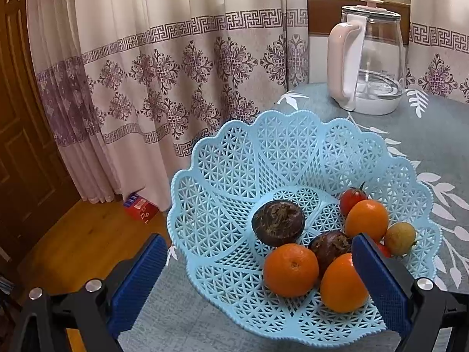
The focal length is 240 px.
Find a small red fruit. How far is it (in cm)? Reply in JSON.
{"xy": [352, 198], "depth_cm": 20.3}
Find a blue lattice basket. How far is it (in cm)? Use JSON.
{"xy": [221, 164], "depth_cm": 21.7}
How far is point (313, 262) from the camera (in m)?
0.149
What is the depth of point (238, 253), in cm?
18.1
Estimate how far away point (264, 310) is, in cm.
13.1
